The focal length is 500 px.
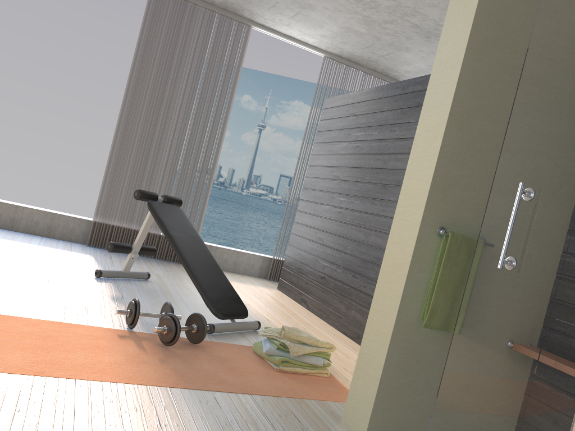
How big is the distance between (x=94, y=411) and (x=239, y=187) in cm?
3369

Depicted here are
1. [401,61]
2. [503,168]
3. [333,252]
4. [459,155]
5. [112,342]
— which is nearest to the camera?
[503,168]

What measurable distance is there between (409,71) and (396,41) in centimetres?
87

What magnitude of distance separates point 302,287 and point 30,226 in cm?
276

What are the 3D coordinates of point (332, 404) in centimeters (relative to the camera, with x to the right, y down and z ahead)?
(22, 94, 246)

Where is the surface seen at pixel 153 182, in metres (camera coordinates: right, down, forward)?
(-1.42, -0.35, 5.26)

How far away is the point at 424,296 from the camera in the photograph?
217 centimetres

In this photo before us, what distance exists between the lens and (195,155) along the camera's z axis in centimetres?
540

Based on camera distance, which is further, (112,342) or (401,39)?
(401,39)

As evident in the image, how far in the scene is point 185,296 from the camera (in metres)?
3.98

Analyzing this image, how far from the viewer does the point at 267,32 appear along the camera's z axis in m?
5.55

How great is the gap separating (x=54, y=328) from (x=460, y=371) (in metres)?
1.96

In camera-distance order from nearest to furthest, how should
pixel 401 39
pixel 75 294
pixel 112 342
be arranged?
pixel 112 342 → pixel 75 294 → pixel 401 39

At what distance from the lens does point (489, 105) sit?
219cm

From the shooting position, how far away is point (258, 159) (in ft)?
115

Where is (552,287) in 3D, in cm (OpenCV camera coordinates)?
(81, 22, 152)

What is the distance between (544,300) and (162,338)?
74.6 inches

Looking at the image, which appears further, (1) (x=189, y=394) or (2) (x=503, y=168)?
(1) (x=189, y=394)

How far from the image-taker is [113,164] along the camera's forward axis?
5.11 meters

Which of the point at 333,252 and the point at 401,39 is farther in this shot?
the point at 401,39

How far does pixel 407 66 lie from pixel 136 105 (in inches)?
118

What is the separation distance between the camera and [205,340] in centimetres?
296

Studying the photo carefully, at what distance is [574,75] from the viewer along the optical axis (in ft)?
5.34
